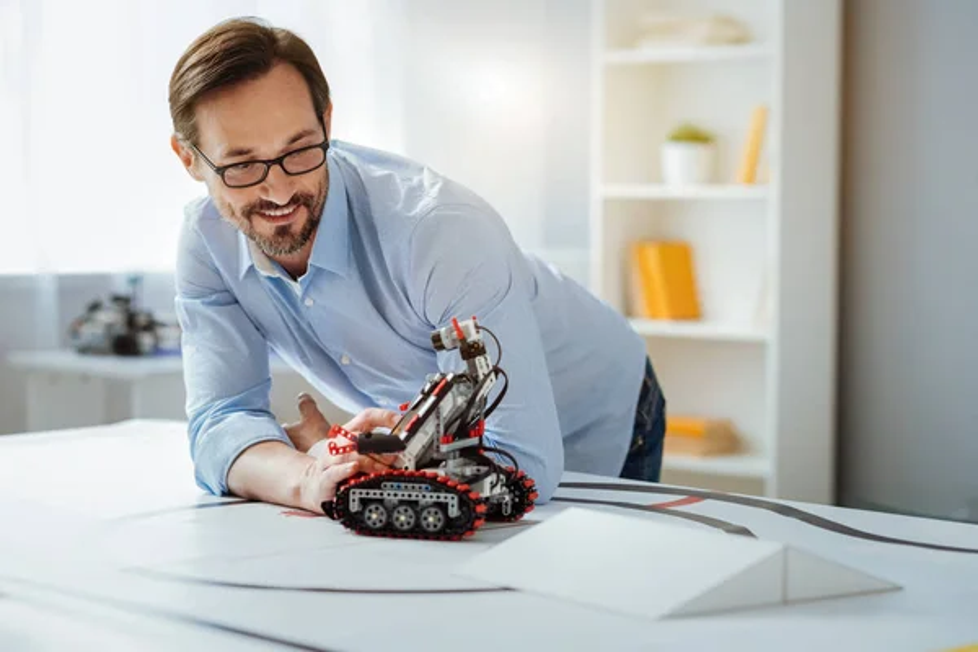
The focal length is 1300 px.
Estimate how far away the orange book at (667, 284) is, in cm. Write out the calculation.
Edges: (668, 240), (668, 320)
Actual size: about 24.8 cm
Size in the image = 320 - 240 = 80 px
Depth = focal length * actual size / size in the image = 1300 * 24.8 / 80 = 403.0 cm
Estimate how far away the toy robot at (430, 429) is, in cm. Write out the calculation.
Edges: (452, 318), (451, 540)
Actual size: about 24.7 cm
Size in the image = sqrt((452 - 451)^2 + (540 - 318)^2) = 222 px
Depth = focal length * actual size / size in the image = 1300 * 24.7 / 222 = 144.6 cm
